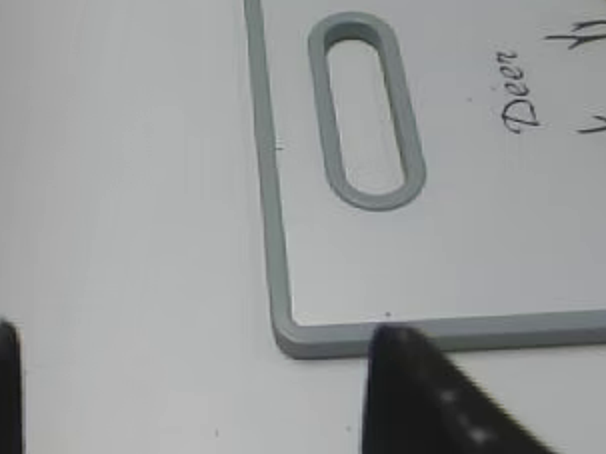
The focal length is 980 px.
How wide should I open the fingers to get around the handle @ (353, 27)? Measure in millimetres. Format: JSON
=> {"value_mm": 40}
